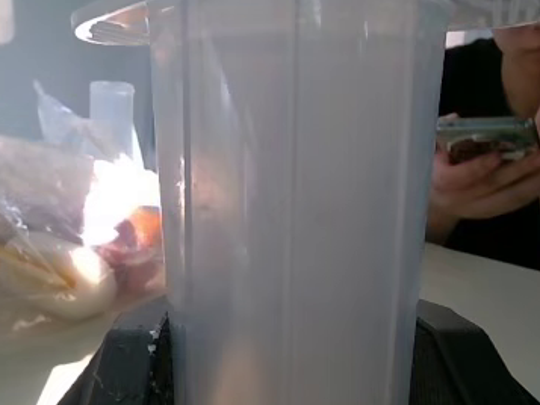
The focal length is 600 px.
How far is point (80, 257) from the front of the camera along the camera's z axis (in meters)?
0.406

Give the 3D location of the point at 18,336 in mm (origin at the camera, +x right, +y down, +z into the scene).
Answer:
(-170, 90, 389)

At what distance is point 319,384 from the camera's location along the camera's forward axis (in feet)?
0.244

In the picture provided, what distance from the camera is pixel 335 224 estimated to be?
72mm

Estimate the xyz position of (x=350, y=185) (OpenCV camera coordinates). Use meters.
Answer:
(0.009, -0.002, 0.072)

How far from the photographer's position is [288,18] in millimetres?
69

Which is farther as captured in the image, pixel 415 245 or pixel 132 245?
pixel 132 245

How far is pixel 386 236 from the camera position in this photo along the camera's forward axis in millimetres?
74

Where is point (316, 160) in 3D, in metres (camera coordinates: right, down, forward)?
(0.005, -0.005, 0.071)

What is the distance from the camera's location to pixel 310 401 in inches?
2.93

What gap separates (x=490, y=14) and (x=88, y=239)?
37.4 cm

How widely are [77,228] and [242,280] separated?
0.373 meters

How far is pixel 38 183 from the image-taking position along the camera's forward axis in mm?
453

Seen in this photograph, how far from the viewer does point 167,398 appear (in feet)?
0.257

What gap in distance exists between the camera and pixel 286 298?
72 millimetres

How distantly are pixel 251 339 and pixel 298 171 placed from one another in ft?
0.070

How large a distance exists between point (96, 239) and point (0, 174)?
0.103m

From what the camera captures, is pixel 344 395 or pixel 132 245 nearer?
pixel 344 395

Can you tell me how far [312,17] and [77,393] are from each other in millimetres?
51
